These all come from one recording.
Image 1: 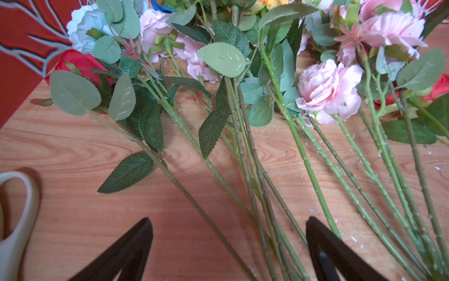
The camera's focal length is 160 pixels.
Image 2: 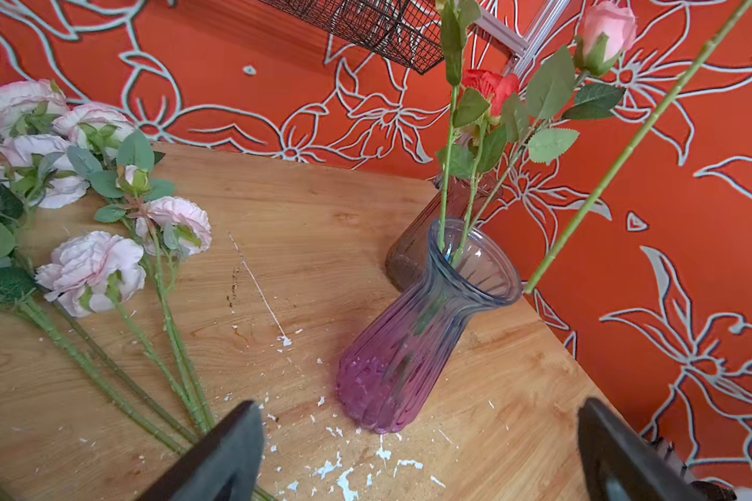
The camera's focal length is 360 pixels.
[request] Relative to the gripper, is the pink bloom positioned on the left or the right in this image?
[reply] left
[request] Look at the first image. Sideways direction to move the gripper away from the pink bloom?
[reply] left
